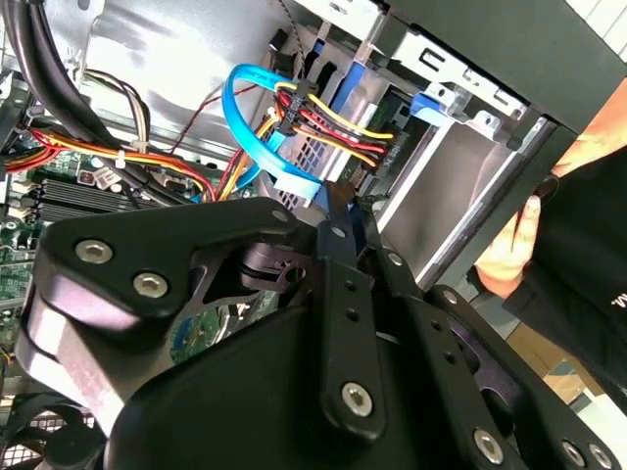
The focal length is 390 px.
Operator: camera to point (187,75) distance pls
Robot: 28.0 cm.
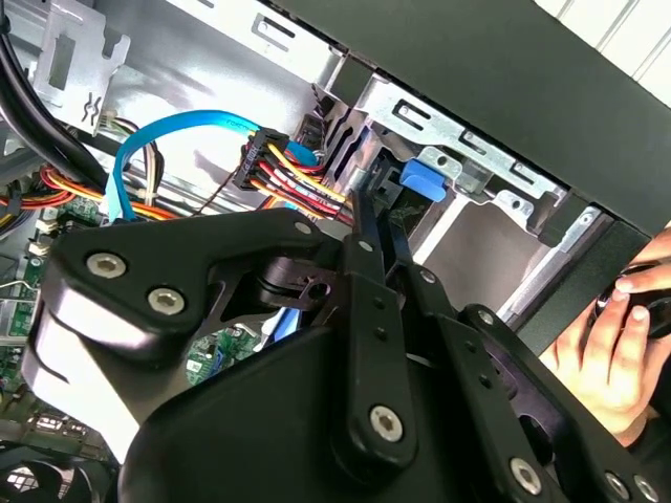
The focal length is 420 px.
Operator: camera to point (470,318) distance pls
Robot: 11.5 cm.
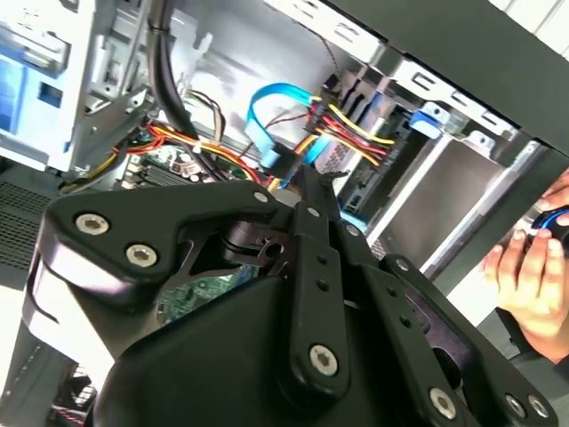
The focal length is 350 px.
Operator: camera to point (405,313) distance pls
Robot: 8.7 cm.
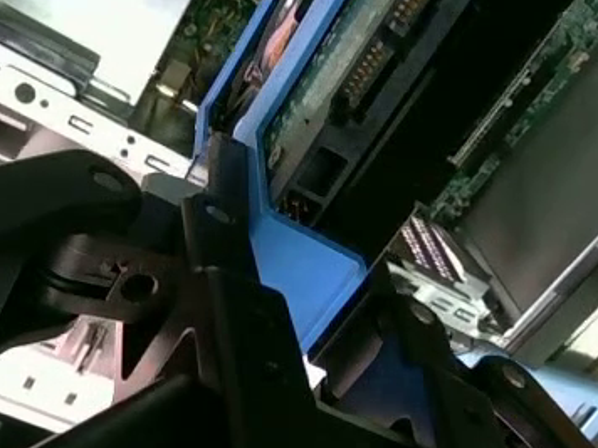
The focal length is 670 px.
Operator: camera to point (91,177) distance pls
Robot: 10.5 cm.
